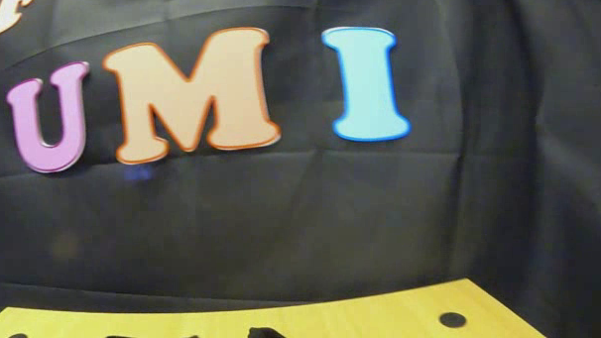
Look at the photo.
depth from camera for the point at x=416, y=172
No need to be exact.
It's about 0.72 m away.
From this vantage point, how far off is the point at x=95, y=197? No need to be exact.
Roughly 0.67 m.
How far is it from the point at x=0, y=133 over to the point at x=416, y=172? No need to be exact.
Looks like 1.06 m.
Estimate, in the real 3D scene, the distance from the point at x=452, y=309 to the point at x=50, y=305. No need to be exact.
Around 1.06 m, point to point.
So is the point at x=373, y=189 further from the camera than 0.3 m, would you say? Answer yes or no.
yes
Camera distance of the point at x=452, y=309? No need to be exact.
Around 0.55 m.
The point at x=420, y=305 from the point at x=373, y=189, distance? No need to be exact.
The distance is about 0.30 m.
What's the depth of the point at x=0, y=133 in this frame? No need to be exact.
0.61 m.
